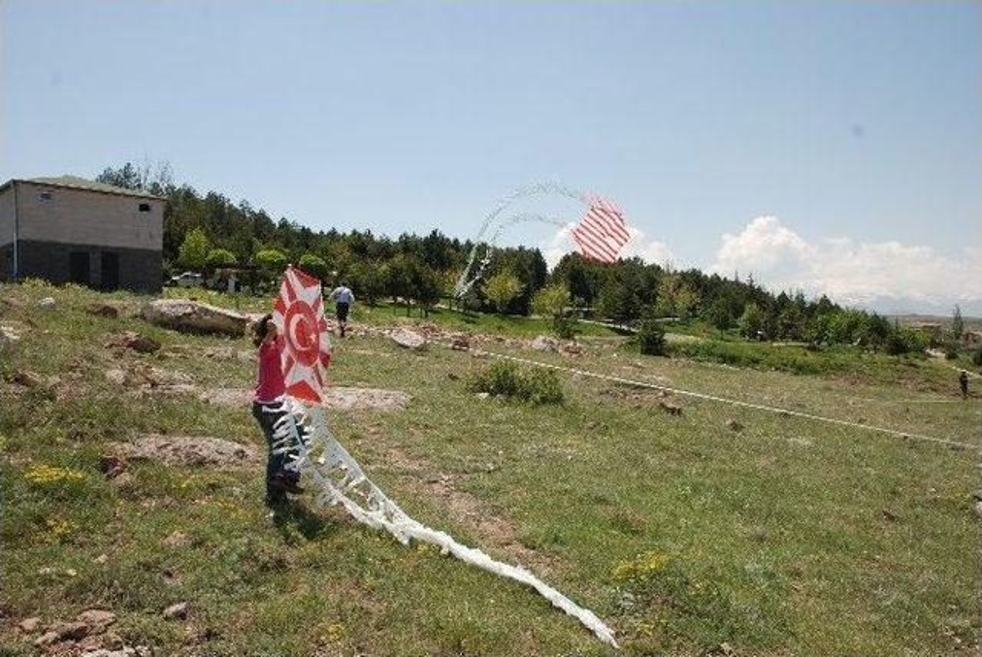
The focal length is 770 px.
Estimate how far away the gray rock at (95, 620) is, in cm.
762.5
